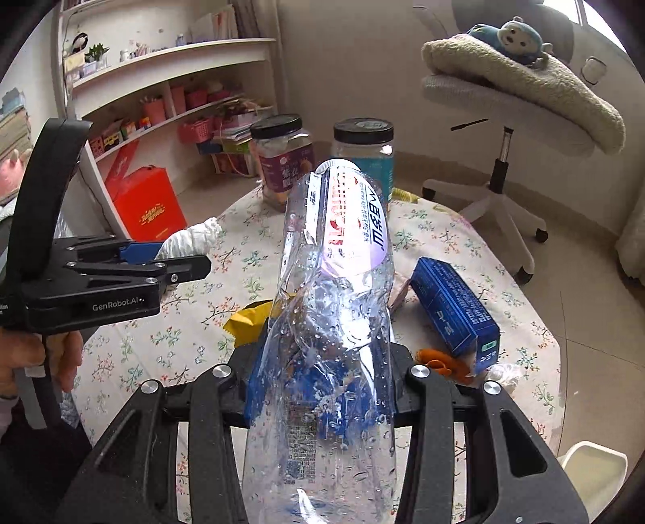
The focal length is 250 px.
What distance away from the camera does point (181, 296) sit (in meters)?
0.326

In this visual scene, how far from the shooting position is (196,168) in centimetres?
128.3

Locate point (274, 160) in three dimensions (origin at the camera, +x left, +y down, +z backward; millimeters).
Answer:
(79, -171, -382)

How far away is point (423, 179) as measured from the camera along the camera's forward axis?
107.8 cm

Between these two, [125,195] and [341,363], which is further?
[125,195]

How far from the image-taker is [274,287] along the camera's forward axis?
328mm

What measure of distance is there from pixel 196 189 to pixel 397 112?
3.773 ft

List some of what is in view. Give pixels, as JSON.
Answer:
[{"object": "clear plastic water bottle", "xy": [335, 281]}]

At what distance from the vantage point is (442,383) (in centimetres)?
7.1

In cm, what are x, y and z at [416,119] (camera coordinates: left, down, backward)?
(-44.8, -69.2, -98.7)

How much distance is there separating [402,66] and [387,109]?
0.249 metres

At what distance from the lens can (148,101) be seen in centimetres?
74.7

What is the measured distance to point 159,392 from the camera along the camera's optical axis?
0.200 feet

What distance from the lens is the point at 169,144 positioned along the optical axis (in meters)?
1.046

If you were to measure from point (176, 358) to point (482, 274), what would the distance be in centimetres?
45.0

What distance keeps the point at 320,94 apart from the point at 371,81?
288mm

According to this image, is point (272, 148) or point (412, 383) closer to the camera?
point (412, 383)

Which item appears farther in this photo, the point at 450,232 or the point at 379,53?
the point at 379,53
